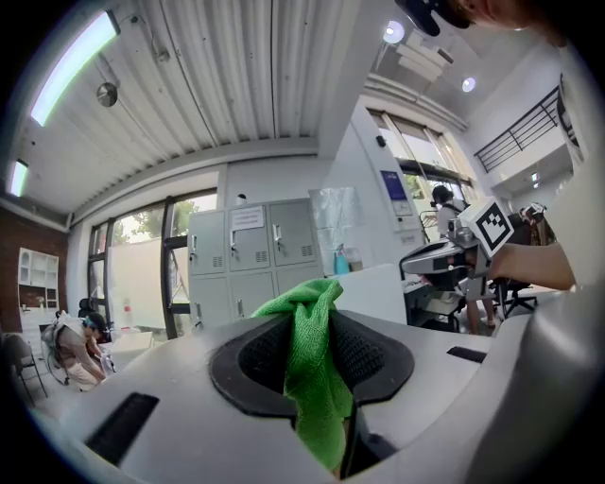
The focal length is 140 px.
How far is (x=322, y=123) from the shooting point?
130.3cm

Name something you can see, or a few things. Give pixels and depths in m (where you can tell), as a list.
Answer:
- cloth (317, 372)
- locker doors (250, 255): 0.904 m

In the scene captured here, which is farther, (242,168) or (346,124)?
(242,168)

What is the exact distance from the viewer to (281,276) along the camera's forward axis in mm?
896

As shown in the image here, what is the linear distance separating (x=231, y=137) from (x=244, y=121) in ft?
0.927

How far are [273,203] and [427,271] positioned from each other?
0.975 m

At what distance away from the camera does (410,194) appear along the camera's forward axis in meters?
1.797

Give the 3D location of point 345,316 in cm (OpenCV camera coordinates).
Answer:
(2.6, 4.9, 8.4)

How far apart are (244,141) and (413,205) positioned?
8.083ft

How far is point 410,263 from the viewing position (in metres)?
0.217

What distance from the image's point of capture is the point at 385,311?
0.876 metres

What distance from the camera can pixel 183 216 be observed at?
169.6cm

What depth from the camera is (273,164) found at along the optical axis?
5.343 ft

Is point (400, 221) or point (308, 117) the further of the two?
point (400, 221)

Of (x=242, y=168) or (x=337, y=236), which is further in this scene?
(x=242, y=168)

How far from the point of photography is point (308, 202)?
1038 mm

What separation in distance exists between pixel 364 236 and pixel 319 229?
0.381 metres

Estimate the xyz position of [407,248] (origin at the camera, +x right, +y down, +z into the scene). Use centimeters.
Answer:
(131.0, 9.3, 160.8)
